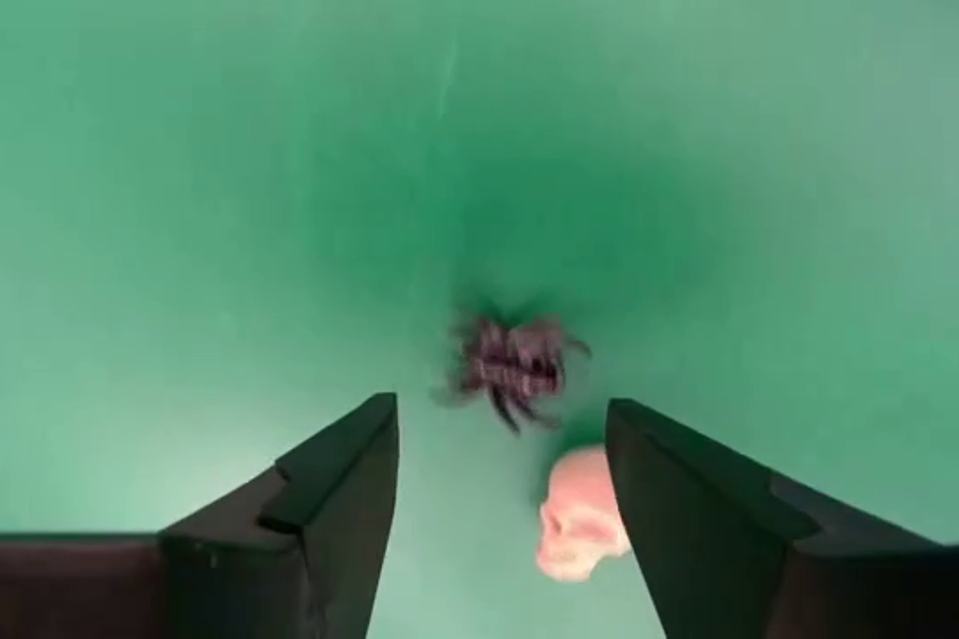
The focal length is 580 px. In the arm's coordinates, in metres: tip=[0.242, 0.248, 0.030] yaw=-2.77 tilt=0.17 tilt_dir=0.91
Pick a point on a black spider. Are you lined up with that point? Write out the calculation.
Black spider: at (510, 361)
Going straight down, the gripper lands at: (515, 375)
Offset right in the picture ≈ -0.001 m
Offset up in the picture ≈ 0.003 m
Picture right, in the arm's axes = (cos(yaw), sin(yaw)) = (cos(-2.77), sin(-2.77)) = (-0.932, -0.363)
Picture up, in the arm's axes = (-sin(yaw), cos(yaw)) = (0.363, -0.932)
Move = offset right · picture right + offset up · picture up = -0.001 · (-0.932, -0.363) + 0.003 · (0.363, -0.932) = (0.002, -0.002) m
Goal = tip + move = (0.242, 0.248) + (0.002, -0.002) = (0.244, 0.246) m
Length of the move = √(0.002² + (-0.002)²) = 0.003 m
Lined up (within 0.02 m)? 0.003 < 0.02, so yes
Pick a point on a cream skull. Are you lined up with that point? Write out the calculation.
Cream skull: at (578, 512)
Going straight down, the gripper lands at: (515, 375)
Offset right in the picture ≈ 0.015 m
Offset up in the picture ≈ -0.025 m
Picture right, in the arm's axes = (cos(yaw), sin(yaw)) = (cos(-2.77), sin(-2.77)) = (-0.932, -0.363)
Picture up, in the arm's axes = (-sin(yaw), cos(yaw)) = (0.363, -0.932)
Move = offset right · picture right + offset up · picture up = 0.015 · (-0.932, -0.363) + (-0.025) · (0.363, -0.932) = (-0.023, 0.018) m
Goal = tip + move = (0.242, 0.248) + (-0.023, 0.018) = (0.219, 0.266) m
Length of the move = √((-0.023)² + 0.018²) = 0.029 m
Lined up (within 0.02 m)? 0.029 ≥ 0.02, so no
